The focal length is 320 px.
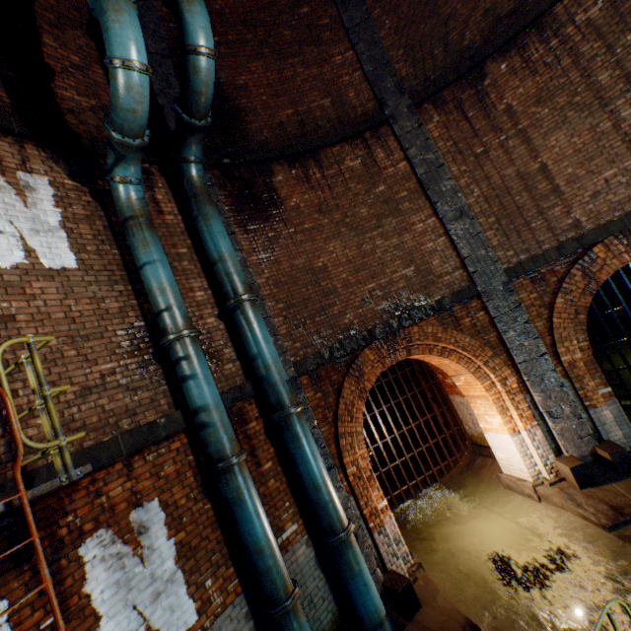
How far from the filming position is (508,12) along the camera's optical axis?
7242 mm

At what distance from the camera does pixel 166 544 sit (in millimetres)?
4055

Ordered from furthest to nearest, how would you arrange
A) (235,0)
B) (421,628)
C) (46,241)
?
(235,0) > (421,628) > (46,241)

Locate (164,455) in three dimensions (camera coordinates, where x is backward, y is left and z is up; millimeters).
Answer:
(-4469, 2144, -1990)

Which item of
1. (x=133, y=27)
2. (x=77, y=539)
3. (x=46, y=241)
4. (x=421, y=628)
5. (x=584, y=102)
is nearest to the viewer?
(x=77, y=539)

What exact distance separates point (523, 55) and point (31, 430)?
37.2ft

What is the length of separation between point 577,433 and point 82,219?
34.1 feet

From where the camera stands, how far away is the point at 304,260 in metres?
7.30

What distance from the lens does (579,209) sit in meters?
6.97

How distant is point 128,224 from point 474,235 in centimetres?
720

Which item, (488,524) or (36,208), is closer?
(36,208)

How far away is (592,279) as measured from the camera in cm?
696

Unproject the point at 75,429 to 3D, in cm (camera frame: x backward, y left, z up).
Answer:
(-382, 291, -138)

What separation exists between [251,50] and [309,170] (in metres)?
3.28

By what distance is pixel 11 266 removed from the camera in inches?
158

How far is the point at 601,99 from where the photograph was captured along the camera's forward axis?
6.61 m

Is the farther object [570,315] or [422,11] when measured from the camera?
[422,11]

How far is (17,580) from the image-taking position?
2.94 meters

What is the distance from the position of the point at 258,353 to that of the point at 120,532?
2.93 m

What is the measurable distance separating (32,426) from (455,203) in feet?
28.4

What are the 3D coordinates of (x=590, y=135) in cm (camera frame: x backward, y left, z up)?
(-677, -589, 386)

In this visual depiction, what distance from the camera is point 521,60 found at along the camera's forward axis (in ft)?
23.8
